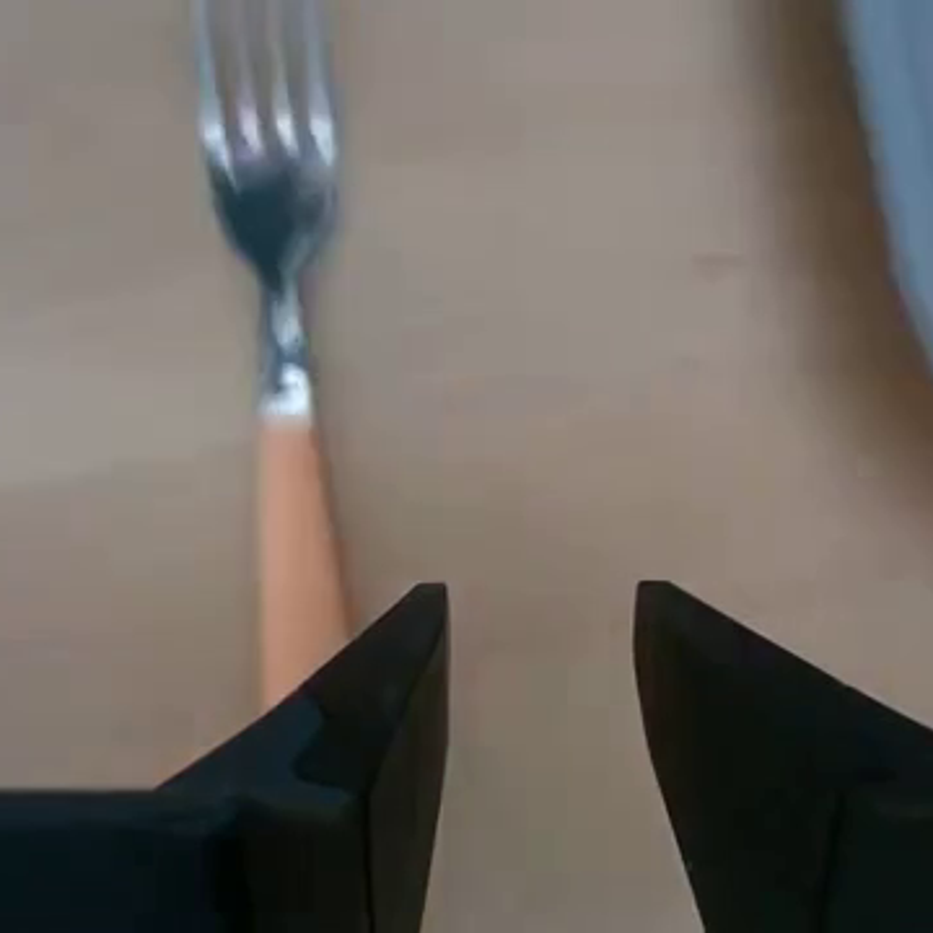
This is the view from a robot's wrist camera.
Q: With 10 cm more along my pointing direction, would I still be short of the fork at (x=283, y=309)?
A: no
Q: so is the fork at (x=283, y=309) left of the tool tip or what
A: yes
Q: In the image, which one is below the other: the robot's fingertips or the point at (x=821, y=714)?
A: the point at (x=821, y=714)
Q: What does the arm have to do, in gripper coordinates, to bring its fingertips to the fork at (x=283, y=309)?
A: 4.3 cm left, then 2.9 cm up, then 7.1 cm forward
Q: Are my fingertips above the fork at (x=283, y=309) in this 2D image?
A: no
